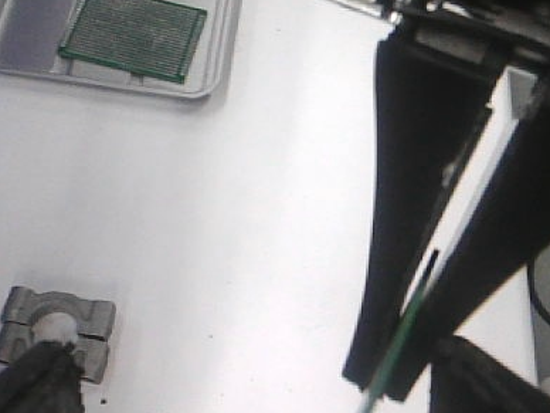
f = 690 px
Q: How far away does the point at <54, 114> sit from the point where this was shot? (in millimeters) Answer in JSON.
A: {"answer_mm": 407}
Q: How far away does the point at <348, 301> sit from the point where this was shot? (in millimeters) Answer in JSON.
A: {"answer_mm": 367}
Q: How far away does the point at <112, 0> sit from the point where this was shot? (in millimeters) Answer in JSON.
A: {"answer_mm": 448}
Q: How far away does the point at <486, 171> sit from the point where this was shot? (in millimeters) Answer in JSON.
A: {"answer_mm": 143}
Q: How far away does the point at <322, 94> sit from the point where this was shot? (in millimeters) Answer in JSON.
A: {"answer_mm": 432}
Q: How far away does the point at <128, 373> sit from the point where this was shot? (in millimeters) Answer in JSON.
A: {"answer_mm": 338}
